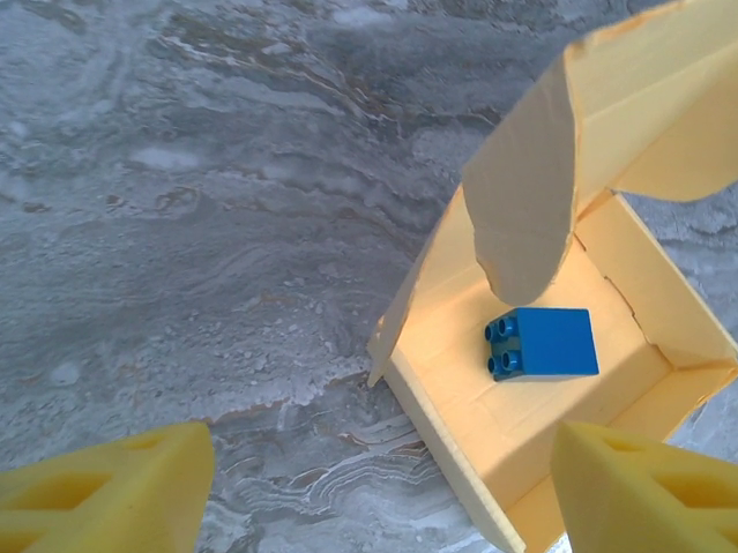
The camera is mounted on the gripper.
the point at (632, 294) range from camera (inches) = 10
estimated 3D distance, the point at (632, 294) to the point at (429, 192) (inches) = 5
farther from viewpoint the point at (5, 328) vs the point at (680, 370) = point at (680, 370)
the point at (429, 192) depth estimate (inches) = 10
